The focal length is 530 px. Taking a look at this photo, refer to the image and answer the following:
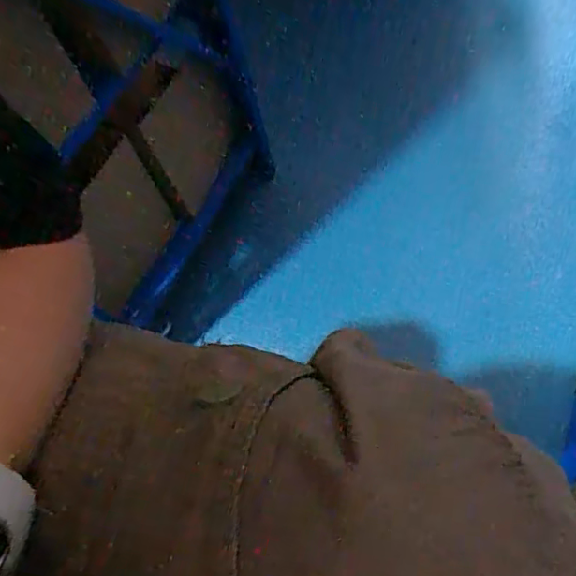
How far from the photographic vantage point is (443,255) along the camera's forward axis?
102.5 centimetres

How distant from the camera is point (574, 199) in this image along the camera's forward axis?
0.98 m

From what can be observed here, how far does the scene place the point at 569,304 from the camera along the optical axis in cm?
89.8

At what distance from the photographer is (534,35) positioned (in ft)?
3.70

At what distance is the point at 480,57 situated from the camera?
94.7 cm

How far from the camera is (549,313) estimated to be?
3.019 ft

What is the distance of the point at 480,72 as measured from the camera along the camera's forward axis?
3.116 ft

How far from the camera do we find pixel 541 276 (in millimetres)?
936
